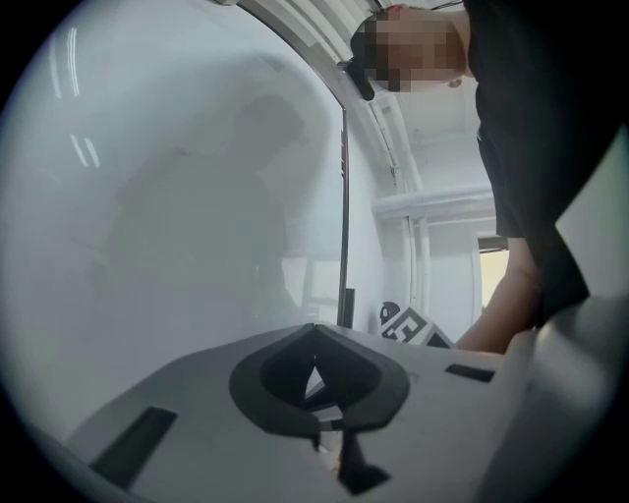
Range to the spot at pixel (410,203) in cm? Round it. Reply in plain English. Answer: Close to 134 cm.
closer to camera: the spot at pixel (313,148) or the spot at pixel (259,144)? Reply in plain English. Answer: The spot at pixel (259,144), it seems.
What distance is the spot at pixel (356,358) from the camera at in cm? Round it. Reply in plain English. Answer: The depth is 6 cm.
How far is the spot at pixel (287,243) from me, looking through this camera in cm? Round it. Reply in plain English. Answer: About 17 cm.
